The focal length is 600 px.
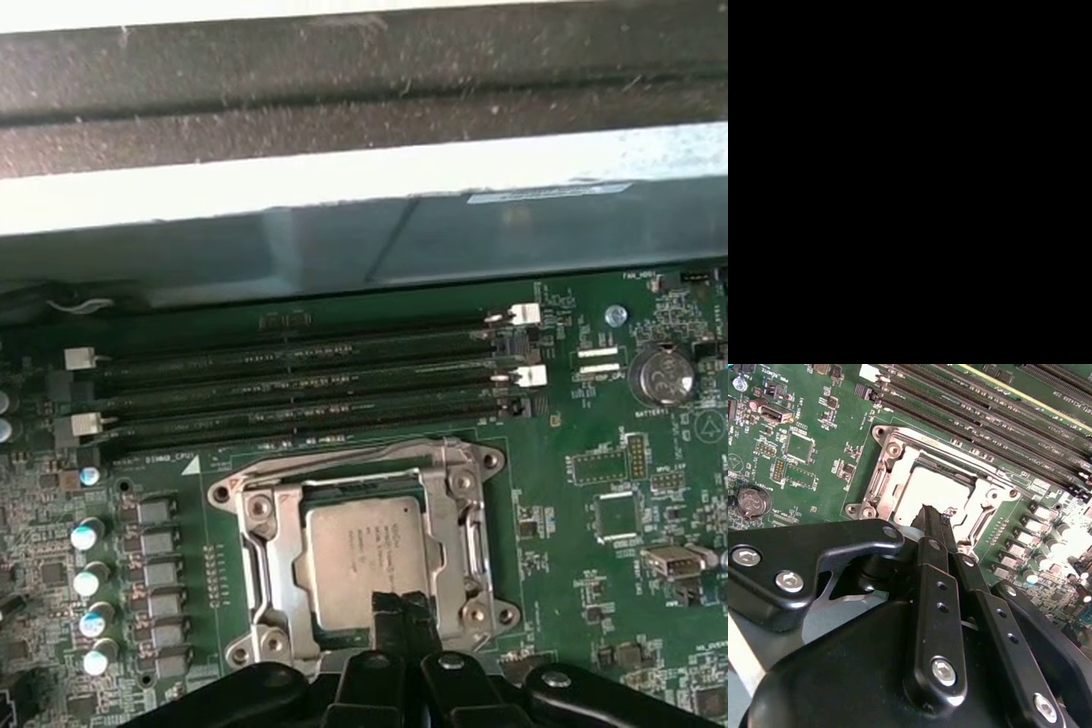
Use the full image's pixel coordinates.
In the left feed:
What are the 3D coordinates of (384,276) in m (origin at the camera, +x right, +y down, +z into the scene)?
(0.006, -0.027, 0.188)

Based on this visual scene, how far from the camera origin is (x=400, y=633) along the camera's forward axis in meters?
0.123

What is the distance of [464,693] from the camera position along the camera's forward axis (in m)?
0.099

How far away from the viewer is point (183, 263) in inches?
6.01

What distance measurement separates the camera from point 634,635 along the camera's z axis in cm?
21.7

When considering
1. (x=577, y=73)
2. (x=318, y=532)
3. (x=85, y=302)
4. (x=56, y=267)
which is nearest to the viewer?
(x=577, y=73)

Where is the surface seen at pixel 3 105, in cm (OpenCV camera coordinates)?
(-3.4, -2.4, 5.6)

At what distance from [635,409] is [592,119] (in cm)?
17.9

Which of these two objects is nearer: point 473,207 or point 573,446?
point 473,207

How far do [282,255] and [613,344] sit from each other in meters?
0.131

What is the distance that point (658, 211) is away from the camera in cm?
13.6

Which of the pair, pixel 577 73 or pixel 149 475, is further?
pixel 149 475

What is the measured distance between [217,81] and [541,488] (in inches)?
7.44

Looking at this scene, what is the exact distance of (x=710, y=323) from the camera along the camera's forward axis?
0.222 m

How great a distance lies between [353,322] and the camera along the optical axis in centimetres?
20.8

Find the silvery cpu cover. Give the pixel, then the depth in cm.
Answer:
[464,531], 20.5 cm

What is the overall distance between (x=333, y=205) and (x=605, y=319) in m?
0.181

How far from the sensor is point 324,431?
0.203m
